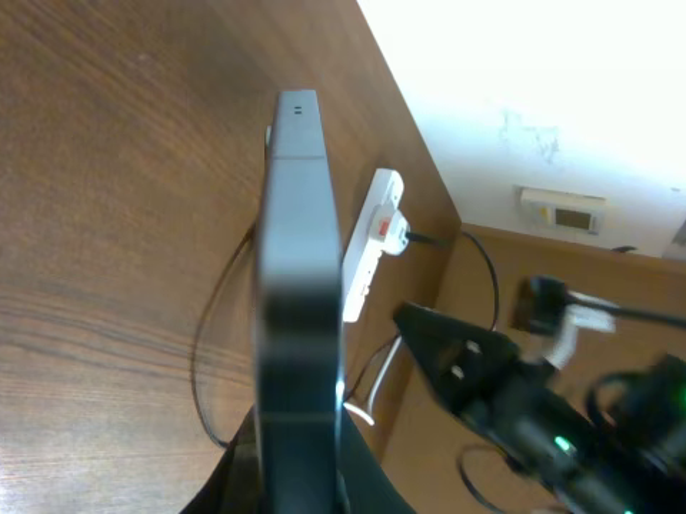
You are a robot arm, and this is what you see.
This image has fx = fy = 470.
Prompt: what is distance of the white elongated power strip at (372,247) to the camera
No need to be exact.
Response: approximately 24 inches

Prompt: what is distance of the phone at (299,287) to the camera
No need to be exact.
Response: approximately 2 inches

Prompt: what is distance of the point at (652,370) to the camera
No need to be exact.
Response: approximately 13 inches

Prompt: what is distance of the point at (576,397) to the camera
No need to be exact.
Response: approximately 34 inches

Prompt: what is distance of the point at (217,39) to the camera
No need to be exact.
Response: approximately 13 inches

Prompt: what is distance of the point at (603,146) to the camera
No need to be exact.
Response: approximately 24 inches

